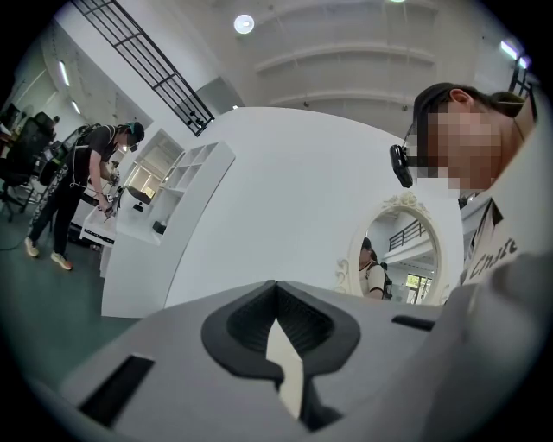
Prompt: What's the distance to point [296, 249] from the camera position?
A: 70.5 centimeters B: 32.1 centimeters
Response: A

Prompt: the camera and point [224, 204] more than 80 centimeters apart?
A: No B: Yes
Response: B

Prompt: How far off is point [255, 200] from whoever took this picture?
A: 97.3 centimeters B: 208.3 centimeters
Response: A

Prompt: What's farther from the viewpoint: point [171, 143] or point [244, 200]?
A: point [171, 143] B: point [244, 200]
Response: A

